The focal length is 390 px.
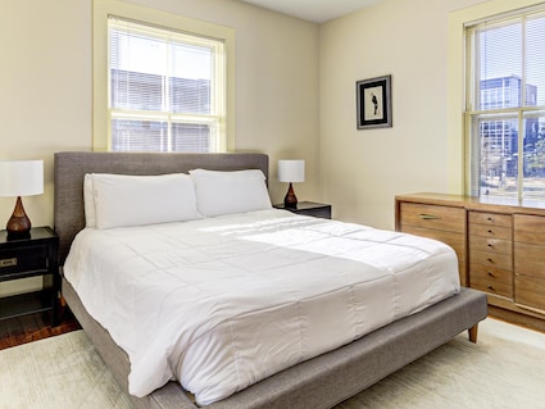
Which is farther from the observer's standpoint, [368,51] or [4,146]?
[368,51]

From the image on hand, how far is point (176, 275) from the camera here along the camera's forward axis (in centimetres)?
181

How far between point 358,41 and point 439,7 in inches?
36.7

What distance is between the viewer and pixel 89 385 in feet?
6.72

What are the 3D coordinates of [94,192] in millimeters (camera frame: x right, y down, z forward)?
(-1402, -92, 2976)

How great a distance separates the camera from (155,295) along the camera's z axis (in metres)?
1.63

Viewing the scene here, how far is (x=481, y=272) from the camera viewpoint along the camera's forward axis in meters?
3.29

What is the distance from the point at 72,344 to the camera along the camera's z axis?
2488 mm

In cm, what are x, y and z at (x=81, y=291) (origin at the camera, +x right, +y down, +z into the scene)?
(-120, 54, 239)

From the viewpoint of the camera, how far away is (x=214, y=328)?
4.54ft

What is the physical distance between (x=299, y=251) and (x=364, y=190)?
2.67m

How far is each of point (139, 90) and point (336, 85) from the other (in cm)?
246

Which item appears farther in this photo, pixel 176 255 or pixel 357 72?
pixel 357 72

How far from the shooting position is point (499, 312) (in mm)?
3271

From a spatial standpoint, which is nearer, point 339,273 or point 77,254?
point 339,273

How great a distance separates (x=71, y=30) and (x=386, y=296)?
10.3 feet

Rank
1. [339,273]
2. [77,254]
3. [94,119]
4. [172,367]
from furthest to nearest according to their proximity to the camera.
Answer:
[94,119], [77,254], [339,273], [172,367]

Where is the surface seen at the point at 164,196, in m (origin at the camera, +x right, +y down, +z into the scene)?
(-0.89, -0.07, 3.17)

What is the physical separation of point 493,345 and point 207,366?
6.94ft

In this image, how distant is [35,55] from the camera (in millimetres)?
2928

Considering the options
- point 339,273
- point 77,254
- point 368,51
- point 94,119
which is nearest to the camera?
point 339,273

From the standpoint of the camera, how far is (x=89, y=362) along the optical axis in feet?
7.46

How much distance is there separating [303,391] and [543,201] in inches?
118
